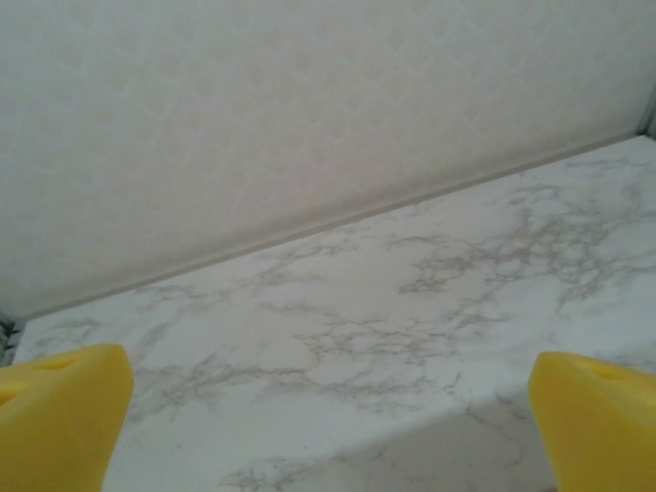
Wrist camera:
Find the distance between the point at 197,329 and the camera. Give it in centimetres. 56.1cm from the camera.
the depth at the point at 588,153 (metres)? Looks like 0.715m.
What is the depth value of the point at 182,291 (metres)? About 0.620m from the camera.
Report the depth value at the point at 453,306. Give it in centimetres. Roughly 52.2cm.
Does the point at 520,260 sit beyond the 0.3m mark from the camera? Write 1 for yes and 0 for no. 1
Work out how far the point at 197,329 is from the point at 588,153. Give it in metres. Approximately 0.728m.
